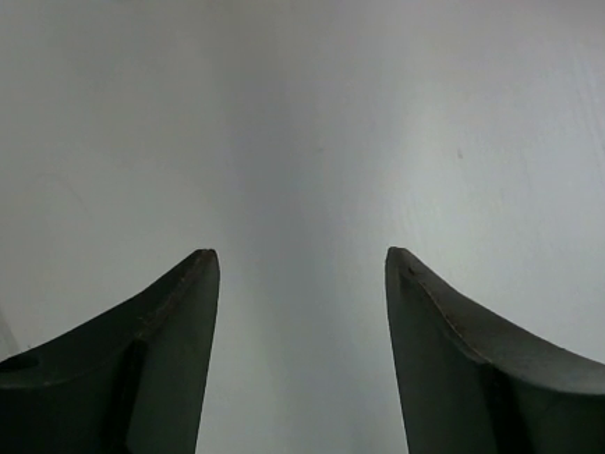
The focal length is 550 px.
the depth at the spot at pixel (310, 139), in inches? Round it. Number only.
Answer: 13
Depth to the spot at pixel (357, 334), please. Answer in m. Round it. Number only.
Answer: 0.38
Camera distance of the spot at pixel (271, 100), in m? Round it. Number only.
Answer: 0.34
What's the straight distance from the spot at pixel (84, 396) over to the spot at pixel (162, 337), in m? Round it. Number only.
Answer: 0.03
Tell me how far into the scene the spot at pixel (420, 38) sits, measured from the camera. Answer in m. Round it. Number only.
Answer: 0.32
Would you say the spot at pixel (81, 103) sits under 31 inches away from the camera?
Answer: Yes
